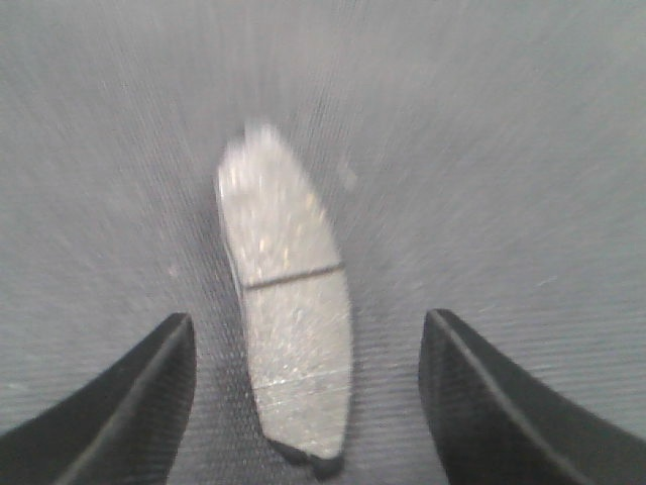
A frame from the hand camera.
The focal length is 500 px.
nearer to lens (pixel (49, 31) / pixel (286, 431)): pixel (286, 431)
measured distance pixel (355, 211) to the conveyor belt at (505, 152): 6.3 cm
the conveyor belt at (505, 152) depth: 19.2 cm
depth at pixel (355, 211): 18.4 cm
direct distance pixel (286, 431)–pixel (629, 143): 16.7 cm
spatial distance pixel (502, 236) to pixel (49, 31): 18.9 cm
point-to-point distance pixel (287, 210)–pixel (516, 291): 8.7 cm
